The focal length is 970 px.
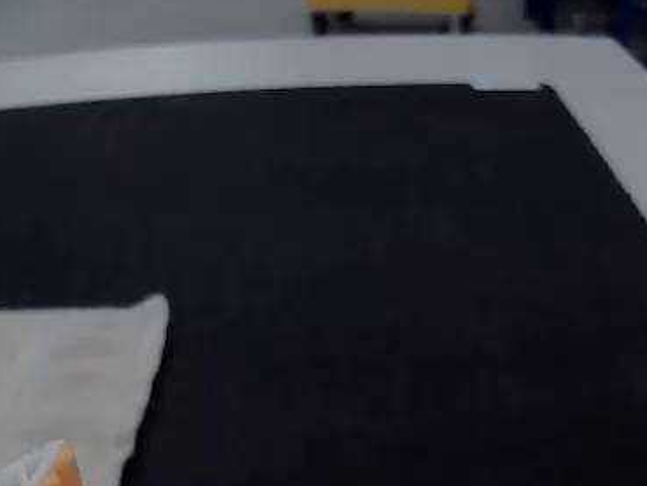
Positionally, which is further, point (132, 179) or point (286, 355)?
point (132, 179)

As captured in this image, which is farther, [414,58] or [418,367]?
[414,58]

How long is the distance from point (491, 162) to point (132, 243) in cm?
28.2

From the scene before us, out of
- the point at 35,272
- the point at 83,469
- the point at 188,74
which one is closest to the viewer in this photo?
the point at 83,469

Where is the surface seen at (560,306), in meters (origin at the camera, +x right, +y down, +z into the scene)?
(0.132, 0.035, 0.530)

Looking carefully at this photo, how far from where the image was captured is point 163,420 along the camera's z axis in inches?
17.48

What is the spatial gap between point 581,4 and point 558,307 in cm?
436.0

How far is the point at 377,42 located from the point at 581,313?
64.0 centimetres

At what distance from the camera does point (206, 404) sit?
45.5cm

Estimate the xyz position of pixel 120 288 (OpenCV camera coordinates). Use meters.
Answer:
(-0.122, 0.026, 0.564)

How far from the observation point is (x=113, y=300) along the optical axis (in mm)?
549

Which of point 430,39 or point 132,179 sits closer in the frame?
point 132,179

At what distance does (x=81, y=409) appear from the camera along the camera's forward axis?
0.44m

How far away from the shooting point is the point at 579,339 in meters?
0.50

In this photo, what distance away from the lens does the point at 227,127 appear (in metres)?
0.82

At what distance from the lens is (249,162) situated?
2.433ft

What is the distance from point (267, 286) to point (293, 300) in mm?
24

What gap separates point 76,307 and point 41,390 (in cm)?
8.9

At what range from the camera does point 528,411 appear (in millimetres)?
442

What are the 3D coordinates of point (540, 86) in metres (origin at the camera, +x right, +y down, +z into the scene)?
(0.209, -0.155, 0.916)

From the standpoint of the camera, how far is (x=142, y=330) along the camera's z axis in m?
0.51

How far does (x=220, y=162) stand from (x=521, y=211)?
239mm

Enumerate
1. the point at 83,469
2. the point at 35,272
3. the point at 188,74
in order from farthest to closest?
the point at 188,74, the point at 35,272, the point at 83,469
